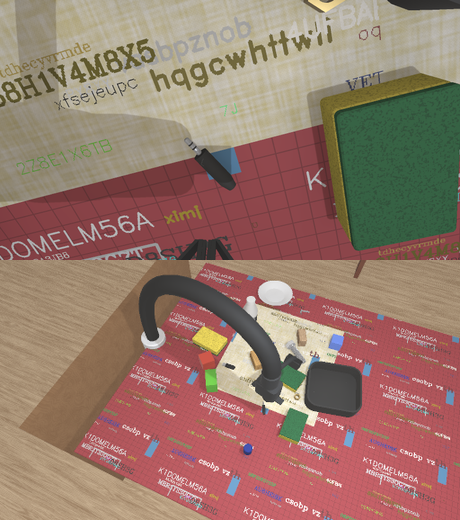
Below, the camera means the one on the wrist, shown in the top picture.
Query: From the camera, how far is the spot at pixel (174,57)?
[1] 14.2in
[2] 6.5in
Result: [2] 6.5in
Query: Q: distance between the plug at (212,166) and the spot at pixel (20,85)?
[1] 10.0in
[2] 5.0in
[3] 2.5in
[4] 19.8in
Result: [2] 5.0in
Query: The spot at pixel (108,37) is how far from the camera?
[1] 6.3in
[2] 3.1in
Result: [1] 6.3in
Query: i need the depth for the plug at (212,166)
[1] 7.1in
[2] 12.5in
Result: [1] 7.1in
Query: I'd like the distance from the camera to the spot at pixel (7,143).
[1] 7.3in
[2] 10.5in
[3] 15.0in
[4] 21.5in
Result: [1] 7.3in
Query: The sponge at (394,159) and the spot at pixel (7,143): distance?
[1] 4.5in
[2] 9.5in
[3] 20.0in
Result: [2] 9.5in
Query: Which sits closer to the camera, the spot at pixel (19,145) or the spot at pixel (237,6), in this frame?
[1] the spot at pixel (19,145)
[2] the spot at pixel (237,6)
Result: [2] the spot at pixel (237,6)
